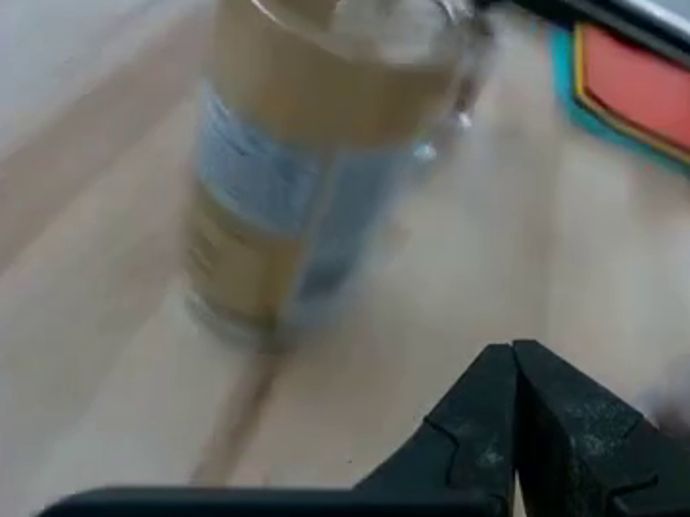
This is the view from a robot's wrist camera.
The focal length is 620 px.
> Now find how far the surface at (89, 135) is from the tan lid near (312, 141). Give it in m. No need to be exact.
about 0.13 m
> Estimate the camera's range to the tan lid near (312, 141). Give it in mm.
about 152 mm
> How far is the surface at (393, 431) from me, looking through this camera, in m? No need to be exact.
about 0.20 m
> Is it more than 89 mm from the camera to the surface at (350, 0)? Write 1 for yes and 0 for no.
1
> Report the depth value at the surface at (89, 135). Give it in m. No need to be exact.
about 0.25 m
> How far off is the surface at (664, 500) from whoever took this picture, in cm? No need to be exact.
about 5 cm
